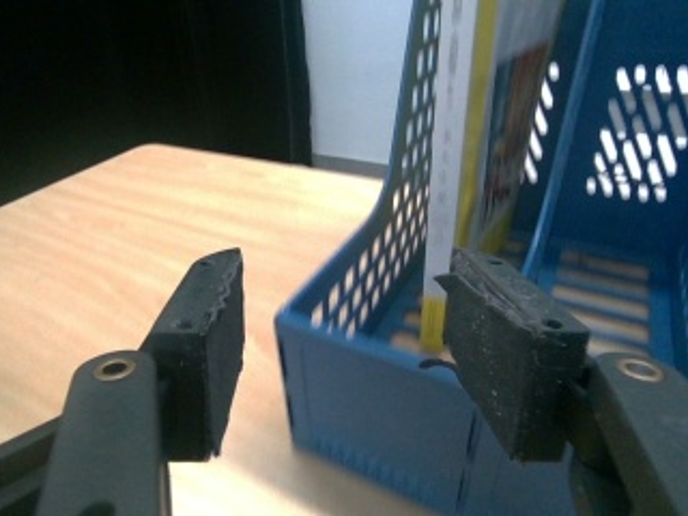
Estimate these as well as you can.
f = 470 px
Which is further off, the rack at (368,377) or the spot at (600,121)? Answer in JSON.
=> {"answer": "spot at (600,121)"}
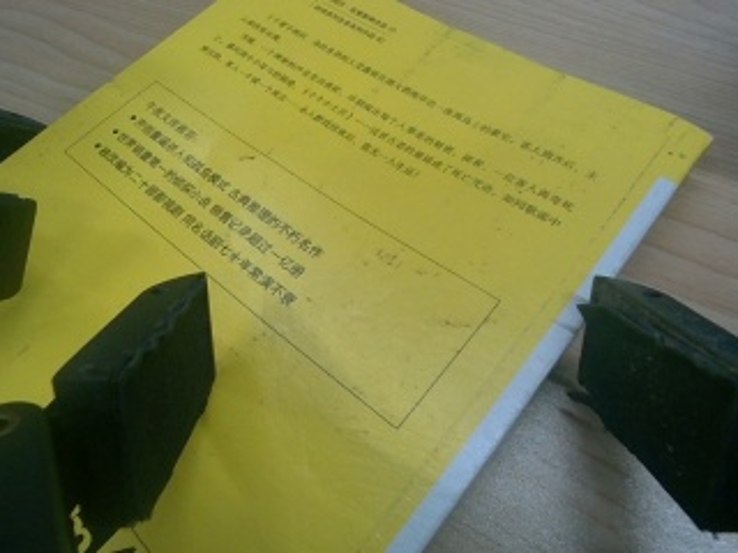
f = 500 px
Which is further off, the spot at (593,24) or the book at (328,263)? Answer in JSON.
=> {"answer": "spot at (593,24)"}
